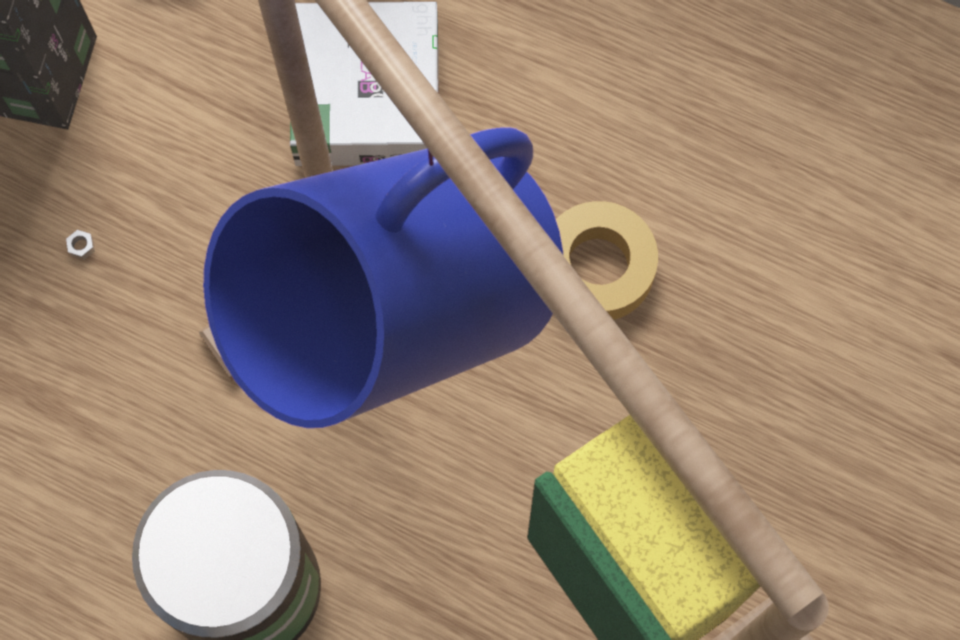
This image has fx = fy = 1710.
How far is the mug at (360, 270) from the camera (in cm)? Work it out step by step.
Real size ≈ 8.0 cm
Edge pixels: (321, 175), (410, 393)
Apparent size = √((410 − 321)² + (393 − 175)²) = 235 px
Depth = focal length × real size ÷ apparent size = 1710 × 8.0 ÷ 235 = 58.2 cm
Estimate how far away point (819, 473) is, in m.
0.87
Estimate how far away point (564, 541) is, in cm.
50.3
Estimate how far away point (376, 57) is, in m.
0.51
